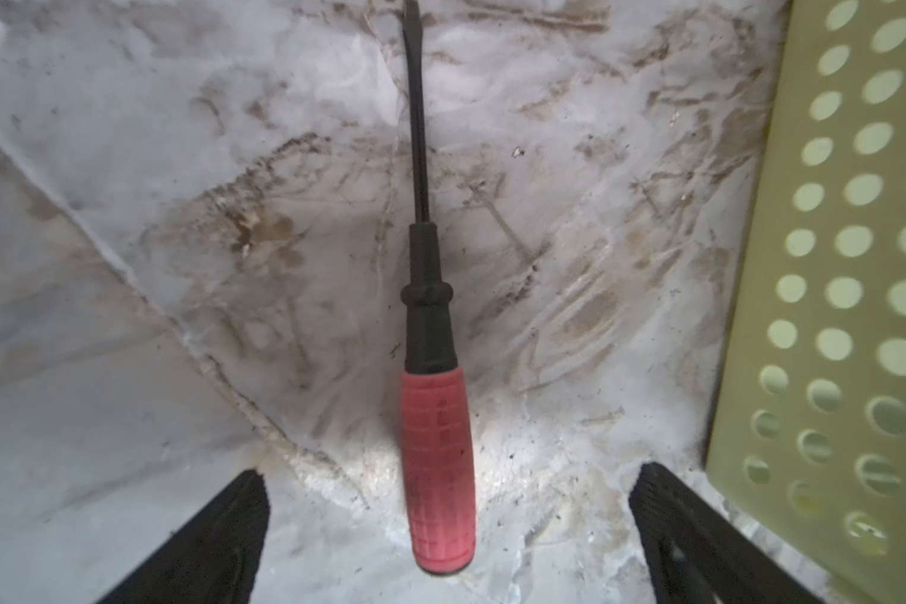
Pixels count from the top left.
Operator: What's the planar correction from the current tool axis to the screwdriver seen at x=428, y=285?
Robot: 0.3 in to the left; 1.1 in up.
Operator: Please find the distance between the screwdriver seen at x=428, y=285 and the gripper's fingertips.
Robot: 1.9 in.
